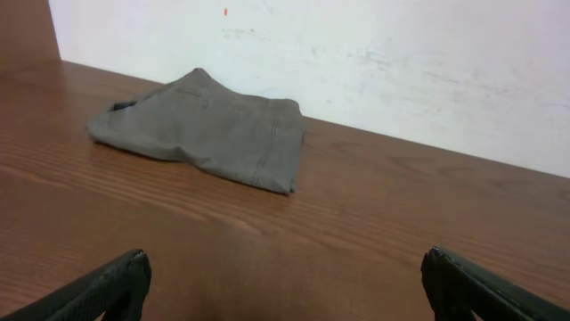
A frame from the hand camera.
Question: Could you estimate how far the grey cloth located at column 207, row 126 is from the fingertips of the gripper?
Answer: roughly 0.366 m

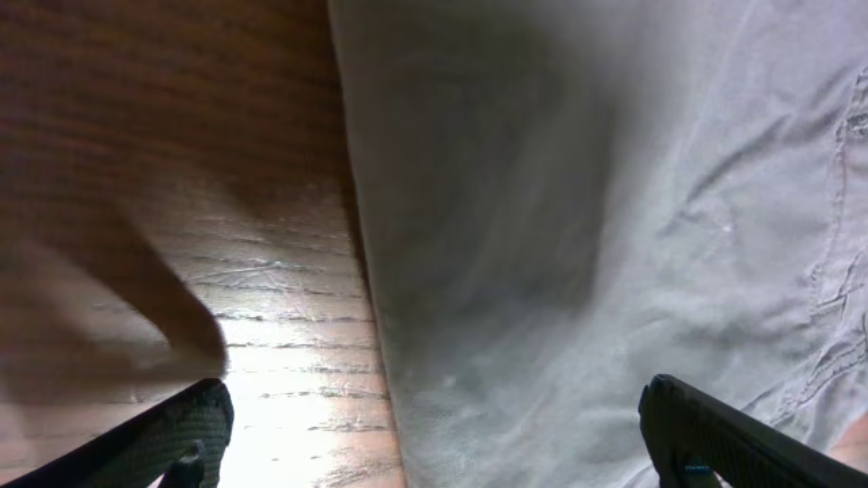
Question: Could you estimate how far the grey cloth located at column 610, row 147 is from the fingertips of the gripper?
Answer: roughly 0.080 m

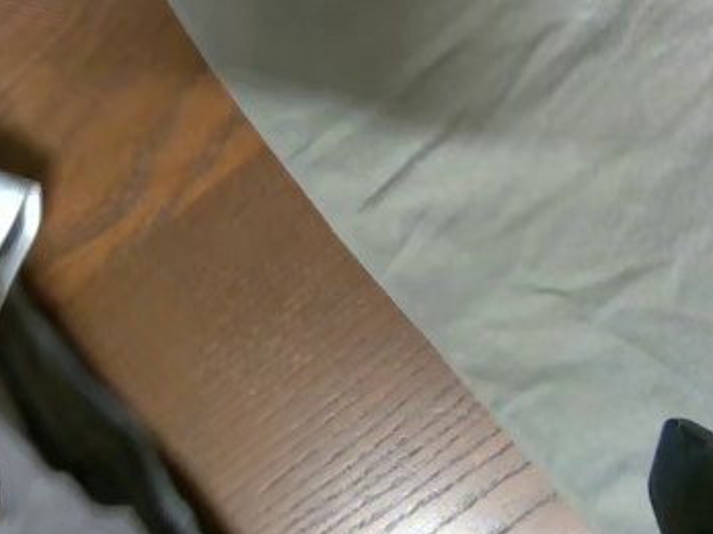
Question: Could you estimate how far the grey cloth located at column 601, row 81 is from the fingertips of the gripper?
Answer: roughly 0.168 m

